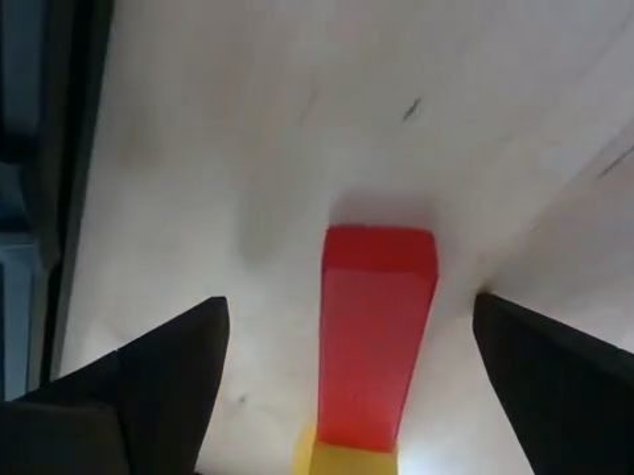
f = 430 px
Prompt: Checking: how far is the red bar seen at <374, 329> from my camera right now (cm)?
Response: 10.0 centimetres.

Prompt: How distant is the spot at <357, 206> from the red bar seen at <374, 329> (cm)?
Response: 2.9 centimetres.

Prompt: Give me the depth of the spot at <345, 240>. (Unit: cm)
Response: 9.8 centimetres.

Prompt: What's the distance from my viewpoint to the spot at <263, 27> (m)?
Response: 0.081 metres.

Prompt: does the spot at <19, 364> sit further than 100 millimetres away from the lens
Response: Yes.

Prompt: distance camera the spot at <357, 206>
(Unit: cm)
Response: 10.1 centimetres.

